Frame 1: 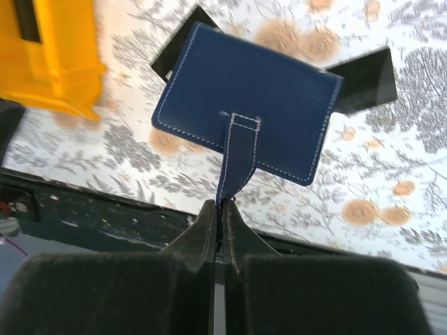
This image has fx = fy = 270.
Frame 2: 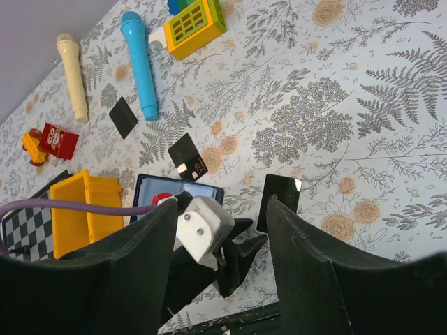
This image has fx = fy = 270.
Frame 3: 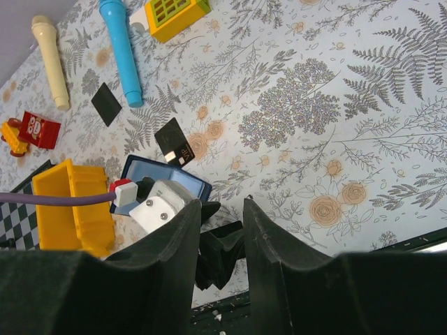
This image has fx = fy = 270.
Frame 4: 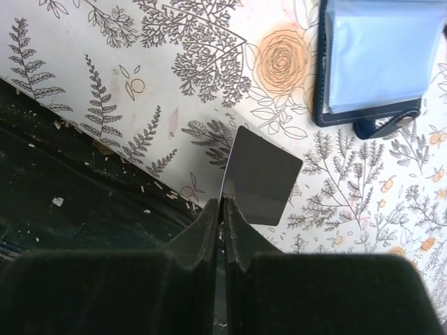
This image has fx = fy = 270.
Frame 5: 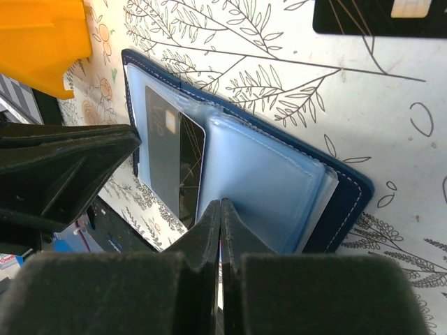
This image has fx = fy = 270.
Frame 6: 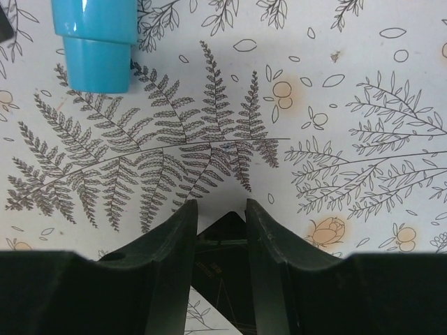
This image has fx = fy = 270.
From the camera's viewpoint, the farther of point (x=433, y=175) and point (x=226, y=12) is point (x=433, y=175).
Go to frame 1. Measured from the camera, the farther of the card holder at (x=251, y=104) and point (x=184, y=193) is point (x=184, y=193).
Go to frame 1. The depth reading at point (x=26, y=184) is 45.7 cm.
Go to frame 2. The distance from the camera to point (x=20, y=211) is 70.8 cm.
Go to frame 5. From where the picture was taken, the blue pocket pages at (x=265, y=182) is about 12.2 cm away.
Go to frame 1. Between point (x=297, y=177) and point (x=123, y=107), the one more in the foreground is point (x=297, y=177).
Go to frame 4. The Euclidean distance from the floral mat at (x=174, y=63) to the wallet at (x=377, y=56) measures 13.6 cm.
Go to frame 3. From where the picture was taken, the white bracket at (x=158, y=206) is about 22.6 cm away.
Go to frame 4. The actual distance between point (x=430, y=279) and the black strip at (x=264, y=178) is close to 32.8 cm.
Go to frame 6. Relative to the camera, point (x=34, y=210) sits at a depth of 15.7 cm.
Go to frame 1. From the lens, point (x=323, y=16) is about 25.0 cm away.
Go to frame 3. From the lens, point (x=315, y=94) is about 36.7 cm away.
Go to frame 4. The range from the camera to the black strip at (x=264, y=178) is 17.3 cm.
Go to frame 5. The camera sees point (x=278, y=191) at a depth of 11.9 cm.
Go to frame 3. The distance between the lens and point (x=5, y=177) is 72.4 cm.
